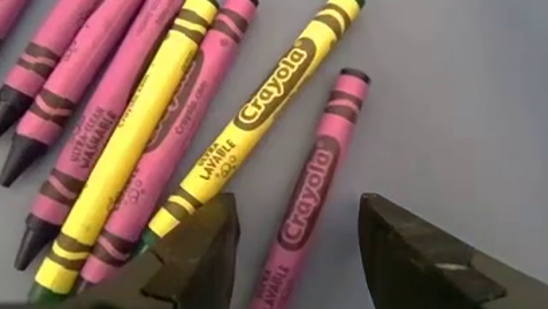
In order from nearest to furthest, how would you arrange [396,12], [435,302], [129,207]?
[435,302] < [129,207] < [396,12]

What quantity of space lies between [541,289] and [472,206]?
0.055 m

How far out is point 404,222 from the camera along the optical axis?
87 mm

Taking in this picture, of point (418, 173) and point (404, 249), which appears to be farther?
point (418, 173)

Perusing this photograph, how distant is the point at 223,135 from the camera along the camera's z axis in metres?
0.105

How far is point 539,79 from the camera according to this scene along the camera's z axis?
124 mm

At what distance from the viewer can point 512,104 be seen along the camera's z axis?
0.400ft

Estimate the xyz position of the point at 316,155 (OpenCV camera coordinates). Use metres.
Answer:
(0.010, 0.000, 0.108)

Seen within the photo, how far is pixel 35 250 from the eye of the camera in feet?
0.324

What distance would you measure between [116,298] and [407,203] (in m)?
0.080

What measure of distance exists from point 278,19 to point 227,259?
0.222 feet

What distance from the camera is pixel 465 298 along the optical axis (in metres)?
0.062

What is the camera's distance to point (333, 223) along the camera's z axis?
4.39 inches

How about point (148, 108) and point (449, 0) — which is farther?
point (449, 0)

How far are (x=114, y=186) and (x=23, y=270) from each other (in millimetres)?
29

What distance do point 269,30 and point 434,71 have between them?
0.047 m

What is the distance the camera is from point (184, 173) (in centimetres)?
10.8

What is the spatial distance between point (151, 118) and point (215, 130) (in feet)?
0.054

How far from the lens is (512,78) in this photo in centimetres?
12.3

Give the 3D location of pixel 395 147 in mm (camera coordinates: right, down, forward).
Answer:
(32, -2, 116)

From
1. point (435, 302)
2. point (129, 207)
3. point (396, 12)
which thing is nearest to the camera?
point (435, 302)

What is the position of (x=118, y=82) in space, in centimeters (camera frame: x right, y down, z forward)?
(-3.7, -1.7, 10.2)
